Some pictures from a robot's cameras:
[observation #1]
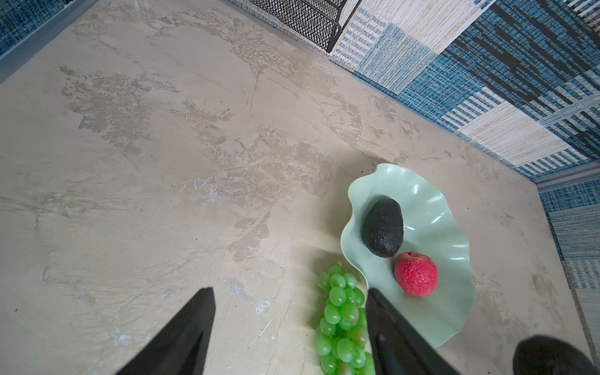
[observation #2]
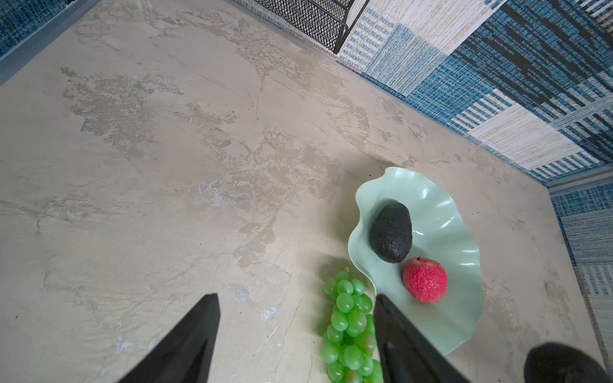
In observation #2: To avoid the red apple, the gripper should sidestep left.
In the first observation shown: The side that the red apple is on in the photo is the right.
